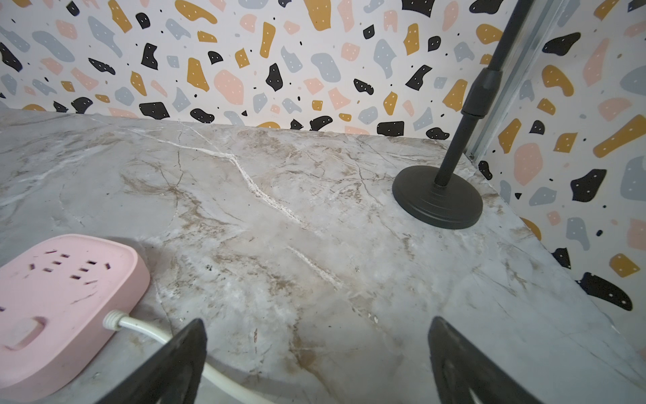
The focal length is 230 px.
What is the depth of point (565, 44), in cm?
30.4
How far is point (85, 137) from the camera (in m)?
0.384
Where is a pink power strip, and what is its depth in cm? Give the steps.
Position in the image: (77, 276)
Opposite edges: (74, 234), (74, 376)
Size in the image = 376 - 234 = 142 px
True size ≈ 10.5 cm
Distance = focal length * true size / size in the image = 230 * 10.5 / 142 = 17.0 cm
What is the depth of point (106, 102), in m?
0.474
